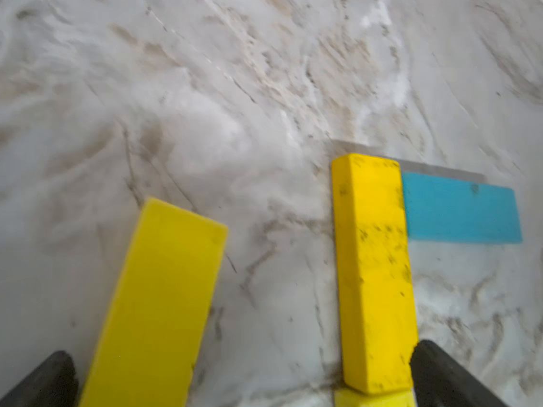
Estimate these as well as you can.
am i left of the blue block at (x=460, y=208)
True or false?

True

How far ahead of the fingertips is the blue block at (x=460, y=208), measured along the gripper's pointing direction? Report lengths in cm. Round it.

8cm

